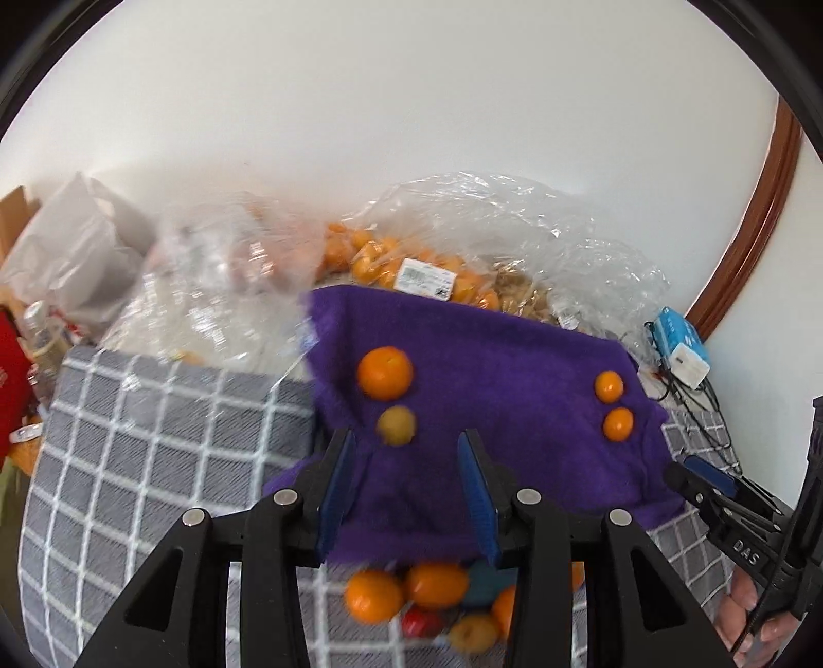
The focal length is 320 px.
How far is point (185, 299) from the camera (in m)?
0.209
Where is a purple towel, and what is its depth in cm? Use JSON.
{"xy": [494, 369], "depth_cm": 28.5}
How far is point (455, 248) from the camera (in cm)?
34.5
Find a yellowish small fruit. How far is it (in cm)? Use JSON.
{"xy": [396, 426], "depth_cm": 20.2}
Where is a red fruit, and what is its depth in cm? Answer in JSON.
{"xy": [422, 624], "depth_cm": 12.5}
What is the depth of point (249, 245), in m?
0.237
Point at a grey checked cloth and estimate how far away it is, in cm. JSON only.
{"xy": [155, 463], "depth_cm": 15.4}
